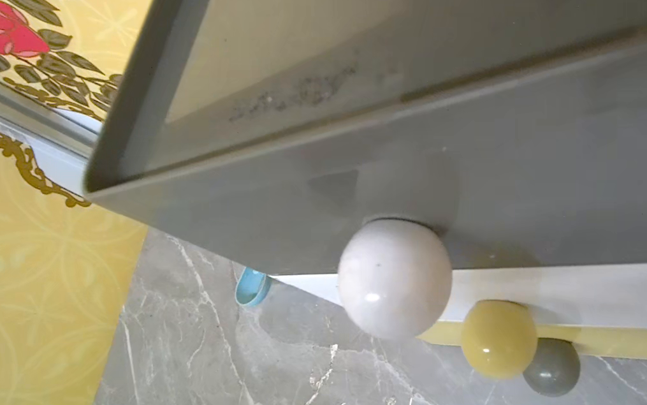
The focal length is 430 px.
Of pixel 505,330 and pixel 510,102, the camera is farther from pixel 505,330.
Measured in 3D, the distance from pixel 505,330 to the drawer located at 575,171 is 8.8 centimeters.
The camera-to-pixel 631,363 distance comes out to 19.8 centimeters.
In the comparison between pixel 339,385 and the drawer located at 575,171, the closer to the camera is the drawer located at 575,171.
